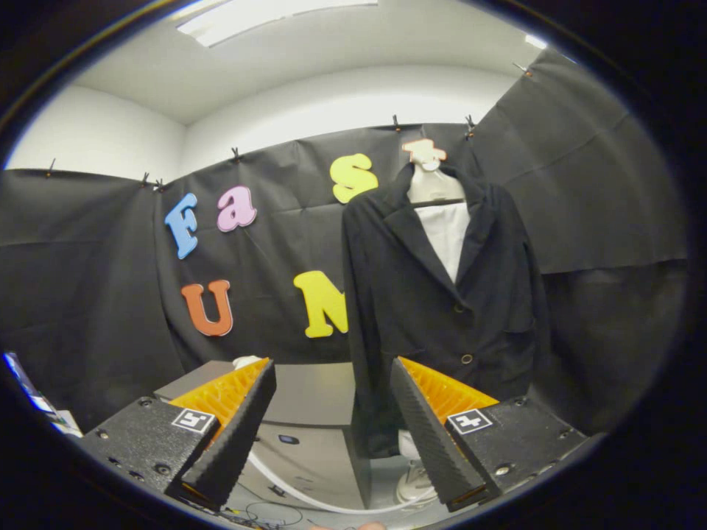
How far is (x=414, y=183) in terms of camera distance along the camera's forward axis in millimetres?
496

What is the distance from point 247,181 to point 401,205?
0.835 m

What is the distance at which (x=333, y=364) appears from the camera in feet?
2.130

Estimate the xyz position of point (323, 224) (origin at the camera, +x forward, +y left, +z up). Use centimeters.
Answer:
(94.3, 11.9, 19.0)

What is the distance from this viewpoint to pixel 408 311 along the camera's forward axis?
43.2 cm

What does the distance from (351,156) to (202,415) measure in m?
1.074

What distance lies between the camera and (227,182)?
3.183ft

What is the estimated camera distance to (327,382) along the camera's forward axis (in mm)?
532

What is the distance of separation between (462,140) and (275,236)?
1.033 meters

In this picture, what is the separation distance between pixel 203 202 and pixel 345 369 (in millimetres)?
1069

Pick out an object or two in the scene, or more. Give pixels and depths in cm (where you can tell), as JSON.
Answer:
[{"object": "mannequin", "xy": [432, 184], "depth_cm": 49.0}, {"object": "jacket", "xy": [443, 294], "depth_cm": 42.0}, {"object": "grey bench", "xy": [311, 397], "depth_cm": 45.3}, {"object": "white hose", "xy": [323, 506]}]

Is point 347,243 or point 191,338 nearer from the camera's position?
point 347,243

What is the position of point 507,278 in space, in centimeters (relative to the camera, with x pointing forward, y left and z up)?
(42.3, -32.5, -3.1)

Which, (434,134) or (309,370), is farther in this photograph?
(434,134)

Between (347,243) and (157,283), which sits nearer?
(347,243)

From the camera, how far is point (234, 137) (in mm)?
1186

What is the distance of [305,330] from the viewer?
0.942 m

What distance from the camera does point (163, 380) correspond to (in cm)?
76.5
